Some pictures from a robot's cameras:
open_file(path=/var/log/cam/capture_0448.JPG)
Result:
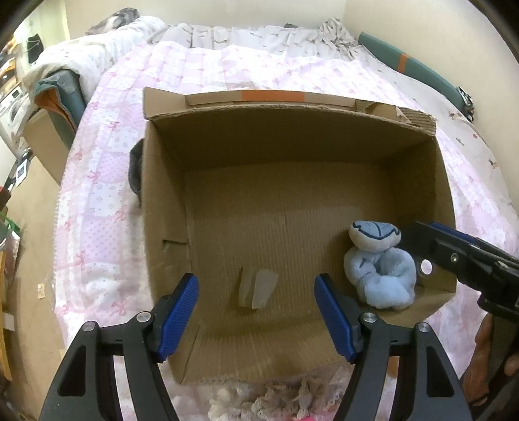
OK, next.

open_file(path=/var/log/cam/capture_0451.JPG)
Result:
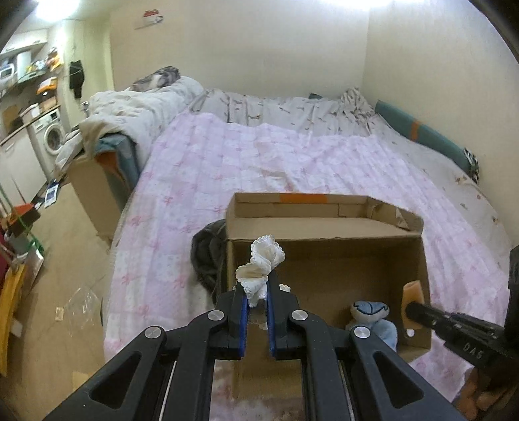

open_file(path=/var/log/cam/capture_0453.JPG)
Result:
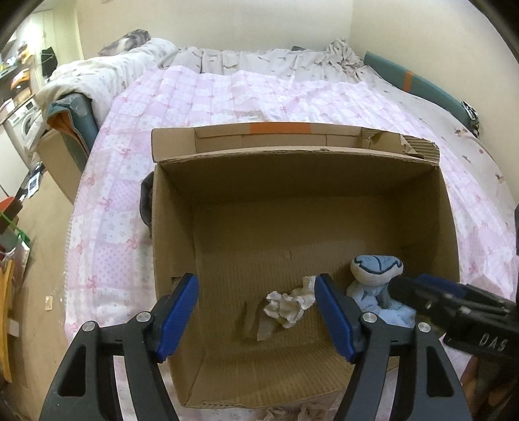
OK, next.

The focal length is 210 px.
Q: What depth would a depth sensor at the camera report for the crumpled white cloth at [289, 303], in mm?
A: About 185mm.
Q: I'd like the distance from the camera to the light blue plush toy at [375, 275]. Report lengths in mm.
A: About 177mm.
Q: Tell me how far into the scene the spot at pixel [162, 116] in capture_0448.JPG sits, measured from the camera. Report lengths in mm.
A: About 115mm.
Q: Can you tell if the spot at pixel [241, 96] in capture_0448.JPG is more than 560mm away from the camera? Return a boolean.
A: False
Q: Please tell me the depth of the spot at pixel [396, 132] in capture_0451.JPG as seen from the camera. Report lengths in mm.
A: About 1081mm.
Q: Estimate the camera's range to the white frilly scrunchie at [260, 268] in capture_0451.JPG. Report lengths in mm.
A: About 109mm.
